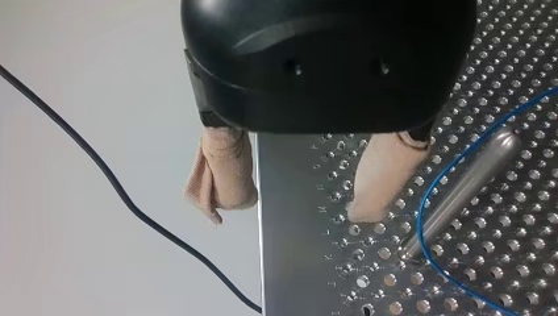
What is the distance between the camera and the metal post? 8.2 inches.
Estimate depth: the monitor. Can't see any monitor.
